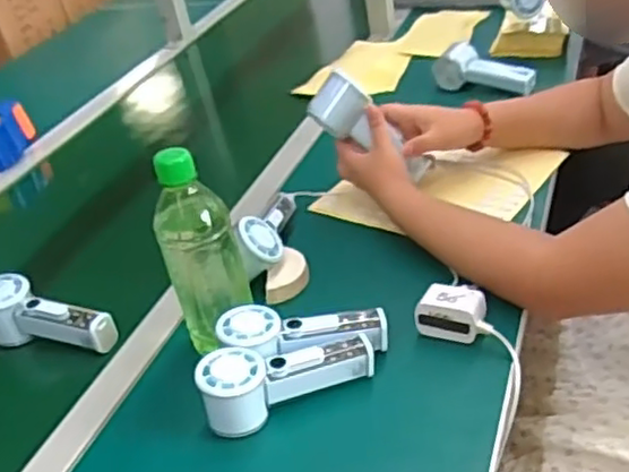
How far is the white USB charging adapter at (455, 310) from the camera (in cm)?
70.3
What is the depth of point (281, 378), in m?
0.617
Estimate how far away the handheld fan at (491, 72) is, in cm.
112.0
